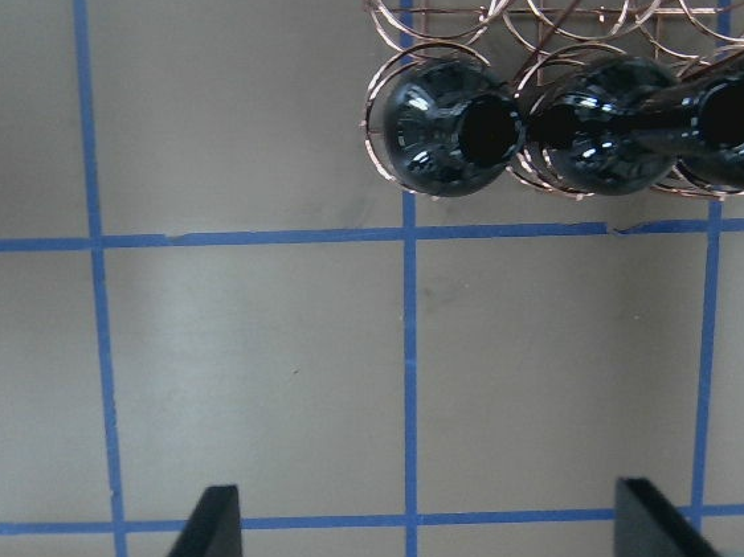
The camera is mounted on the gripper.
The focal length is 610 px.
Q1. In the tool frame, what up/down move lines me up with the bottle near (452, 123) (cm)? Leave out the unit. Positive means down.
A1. -10.5

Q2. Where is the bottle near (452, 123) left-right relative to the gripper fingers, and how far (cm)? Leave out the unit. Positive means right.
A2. +1.5

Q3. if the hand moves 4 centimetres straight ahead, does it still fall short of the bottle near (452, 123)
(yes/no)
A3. yes

